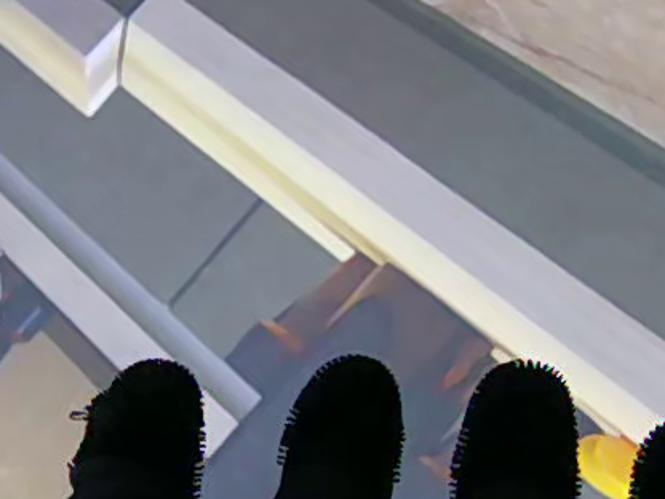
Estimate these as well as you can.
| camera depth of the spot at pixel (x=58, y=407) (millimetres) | 503 |
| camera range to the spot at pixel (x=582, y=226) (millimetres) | 477 |
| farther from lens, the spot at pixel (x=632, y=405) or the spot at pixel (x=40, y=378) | spot at pixel (x=40, y=378) |
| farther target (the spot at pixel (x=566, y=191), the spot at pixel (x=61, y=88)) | spot at pixel (x=61, y=88) |
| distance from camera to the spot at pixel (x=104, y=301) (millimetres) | 519 |
